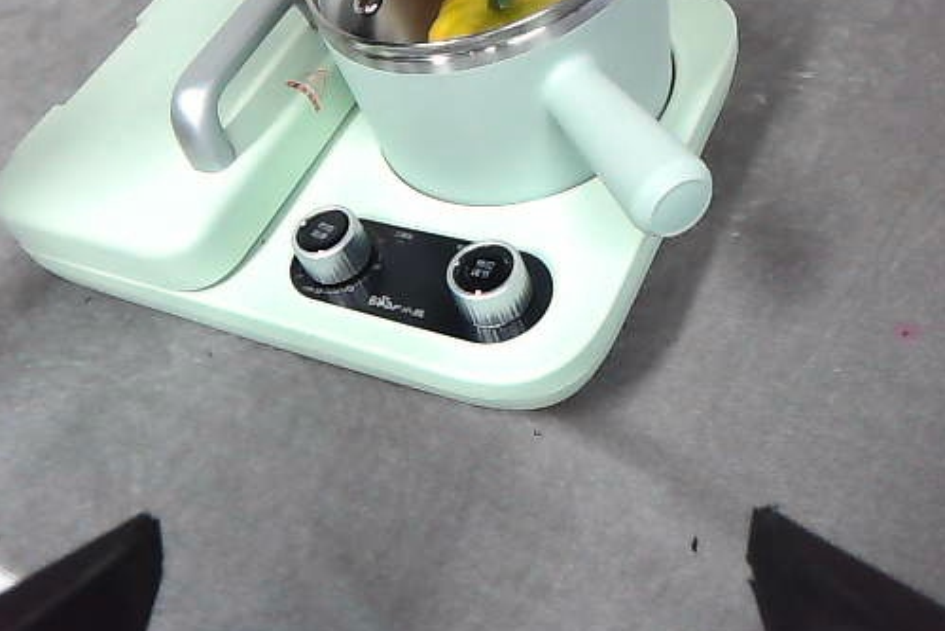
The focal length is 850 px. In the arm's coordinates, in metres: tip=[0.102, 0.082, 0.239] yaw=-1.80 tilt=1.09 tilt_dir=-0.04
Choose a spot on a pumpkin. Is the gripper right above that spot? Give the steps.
Pumpkin: pixel (495, 0)
Going straight down, the gripper lands: below the picture
Gap right in the picture: about -0.014 m
Gap up in the picture: about 0.305 m
Picture right, in the arm's axes = (cos(yaw), sin(yaw)) = (cos(-1.80), sin(-1.80)) = (-0.227, -0.974)
Picture up, in the arm's axes = (-sin(yaw), cos(yaw)) = (0.974, -0.227)
Move = gap right * picture right + gap up * picture up = -0.014 * (-0.227, -0.974) + 0.305 * (0.974, -0.227) = (0.300, -0.056) m
Target = tip + move = (0.102, 0.082) + (0.300, -0.056) = (0.402, 0.026) m
Distance to move = sqrt(0.300^2 + (-0.056)^2) = 0.305 m
Lined up (within 0.02 m)? 0.305 >= 0.02, so no
